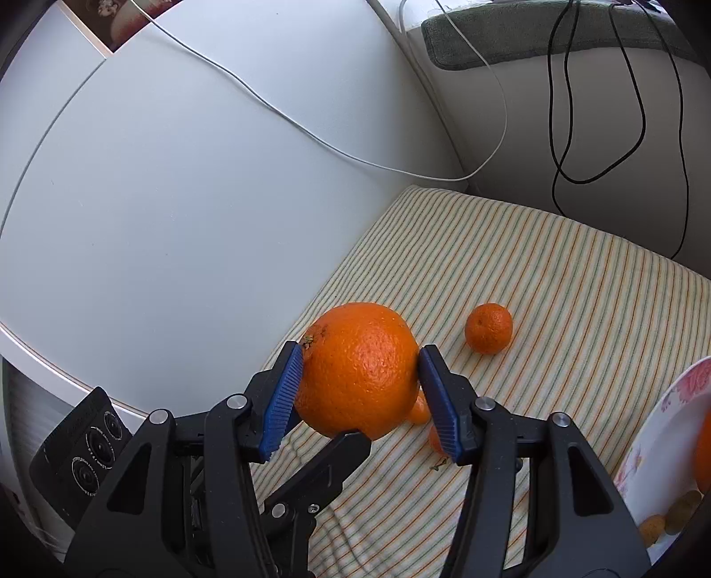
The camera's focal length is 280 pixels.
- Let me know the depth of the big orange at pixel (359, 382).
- Approx. 10 centimetres.
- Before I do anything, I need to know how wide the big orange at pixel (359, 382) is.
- Approx. 5 centimetres.
